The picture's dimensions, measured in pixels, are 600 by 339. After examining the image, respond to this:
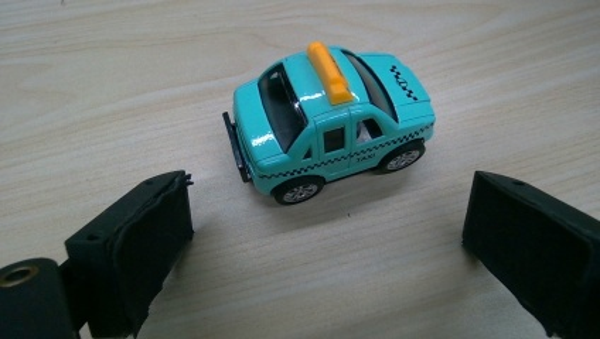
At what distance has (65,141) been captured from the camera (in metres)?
0.12

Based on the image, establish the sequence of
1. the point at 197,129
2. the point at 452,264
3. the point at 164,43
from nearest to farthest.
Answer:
1. the point at 452,264
2. the point at 197,129
3. the point at 164,43

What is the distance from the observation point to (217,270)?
0.315 feet

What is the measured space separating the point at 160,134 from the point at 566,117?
0.523 ft

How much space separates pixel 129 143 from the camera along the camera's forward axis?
118 mm

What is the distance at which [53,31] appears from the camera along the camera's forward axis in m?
0.15

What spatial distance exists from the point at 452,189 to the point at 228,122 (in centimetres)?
7.9

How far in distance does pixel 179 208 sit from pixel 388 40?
0.385 ft

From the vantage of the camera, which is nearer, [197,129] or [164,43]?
[197,129]

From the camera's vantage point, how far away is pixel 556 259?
0.201 feet

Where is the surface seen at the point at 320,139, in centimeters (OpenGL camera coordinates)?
(0.6, 0.9, -8.5)

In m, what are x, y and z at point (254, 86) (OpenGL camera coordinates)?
(-0.013, 0.024, -0.088)

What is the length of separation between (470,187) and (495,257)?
1.41 inches

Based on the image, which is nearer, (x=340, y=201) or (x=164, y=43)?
(x=340, y=201)

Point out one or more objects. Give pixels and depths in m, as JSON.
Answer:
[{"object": "taxi", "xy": [330, 125], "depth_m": 0.083}]

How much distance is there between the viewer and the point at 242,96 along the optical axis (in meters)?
0.09

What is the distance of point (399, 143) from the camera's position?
0.294 feet

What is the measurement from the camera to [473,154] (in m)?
0.11
